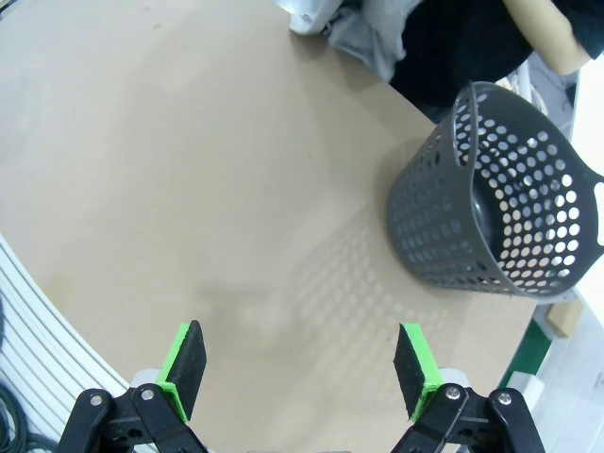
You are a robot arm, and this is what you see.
the surface at [253, 387] camera distance: 386 millimetres.
viewer distance to the surface at [328, 202]: 453 millimetres.
the surface at [549, 401] z distance from camera: 1141 millimetres.
the surface at [531, 160] depth value: 361 millimetres.
